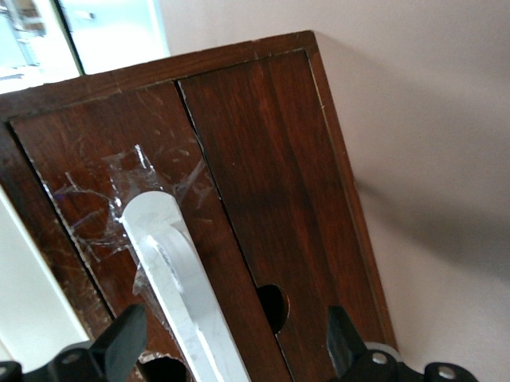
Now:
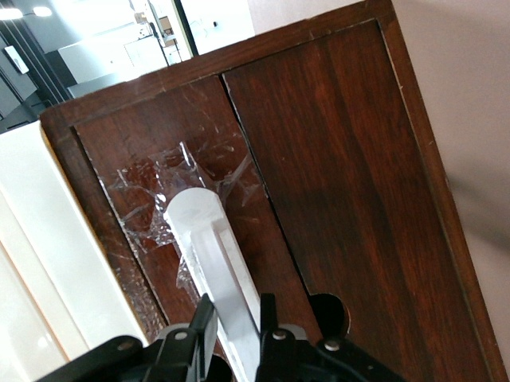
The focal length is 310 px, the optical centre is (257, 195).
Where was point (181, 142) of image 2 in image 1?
[136, 145]
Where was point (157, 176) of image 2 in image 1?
[111, 179]
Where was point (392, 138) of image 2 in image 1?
[317, 148]
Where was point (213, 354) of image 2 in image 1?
[167, 360]
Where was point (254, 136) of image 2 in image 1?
[208, 142]
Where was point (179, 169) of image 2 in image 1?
[135, 173]
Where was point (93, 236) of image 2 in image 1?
[36, 248]
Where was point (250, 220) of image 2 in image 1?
[205, 222]
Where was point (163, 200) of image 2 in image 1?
[119, 205]
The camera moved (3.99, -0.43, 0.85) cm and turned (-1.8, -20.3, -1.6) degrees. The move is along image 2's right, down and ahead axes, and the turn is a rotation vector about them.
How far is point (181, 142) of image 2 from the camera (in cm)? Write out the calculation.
Same point in image 1: (136, 145)
Lens distortion: small
Without the rotation = (136, 145) rotated by (1.8, 20.3, 1.6) degrees = (253, 137)
Shift in x = 253 − 181 = 72 px
Pixels from centre = 253 − 257 = -4 px
Depth = (focal length × move right − pixels from centre × move ahead) ÷ shift = (310 × 3.99 − (-4) × 0.85) ÷ 72 = (1236.9 − (-3.4)) ÷ 72 = 1240.3 ÷ 72 = 17.2 cm
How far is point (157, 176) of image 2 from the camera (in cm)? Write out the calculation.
Same point in image 1: (111, 179)
Lens distortion: small
Without the rotation = (111, 179) rotated by (1.8, 20.3, 1.6) degrees = (231, 169)
Shift in x = 231 − 157 = 74 px
Pixels from centre = 231 − 257 = -26 px
Depth = (focal length × move right − pixels from centre × move ahead) ÷ shift = (310 × 3.99 − (-26) × 0.85) ÷ 74 = (1236.9 − (-22.1)) ÷ 74 = 1259 ÷ 74 = 17.0 cm
